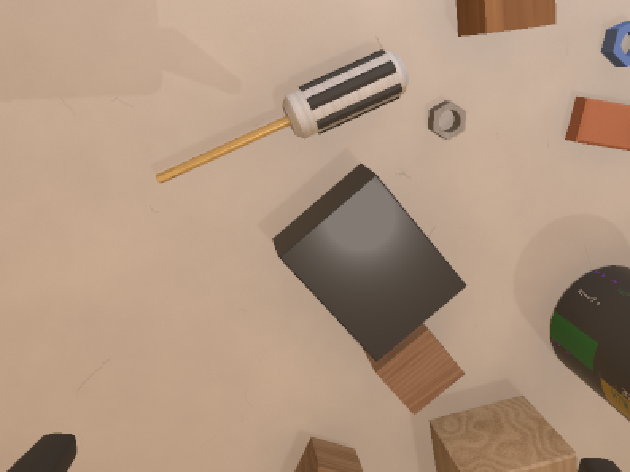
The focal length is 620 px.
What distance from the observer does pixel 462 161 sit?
0.309 meters

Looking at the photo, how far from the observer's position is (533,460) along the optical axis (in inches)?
11.85

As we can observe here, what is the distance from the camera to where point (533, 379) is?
13.85 inches

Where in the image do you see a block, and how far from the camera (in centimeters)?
[417, 369], 30.0 centimeters

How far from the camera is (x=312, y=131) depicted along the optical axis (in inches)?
10.80

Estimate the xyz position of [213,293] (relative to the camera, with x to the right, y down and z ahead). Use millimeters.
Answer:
(-50, 28, 307)

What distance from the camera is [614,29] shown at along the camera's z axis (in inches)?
11.62

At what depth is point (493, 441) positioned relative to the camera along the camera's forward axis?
31.9 centimetres

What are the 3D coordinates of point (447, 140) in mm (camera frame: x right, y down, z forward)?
(66, -47, 305)

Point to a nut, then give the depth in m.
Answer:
(457, 119), 0.298 m

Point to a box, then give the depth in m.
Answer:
(368, 263), 0.283 m

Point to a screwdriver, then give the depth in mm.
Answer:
[322, 104], 268 mm

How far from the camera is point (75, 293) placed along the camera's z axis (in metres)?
0.296

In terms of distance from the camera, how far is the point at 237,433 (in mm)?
331
